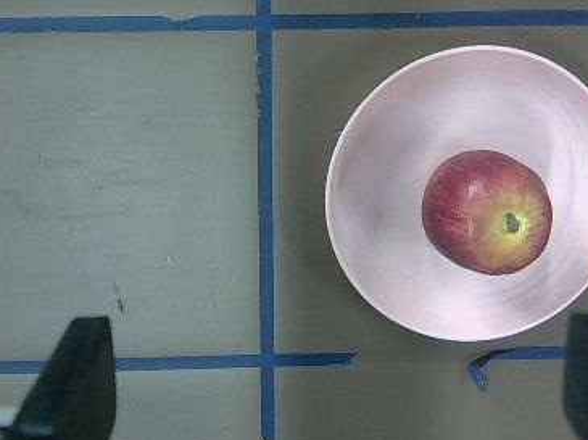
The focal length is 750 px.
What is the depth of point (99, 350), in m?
0.13
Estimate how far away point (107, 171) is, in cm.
50.3
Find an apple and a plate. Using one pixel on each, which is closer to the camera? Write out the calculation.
Apple: at (490, 213), depth ≈ 43.8 cm
Plate: at (382, 234), depth ≈ 50.8 cm
Comparison: 43.8 < 50.8
Answer: apple
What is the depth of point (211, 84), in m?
0.49
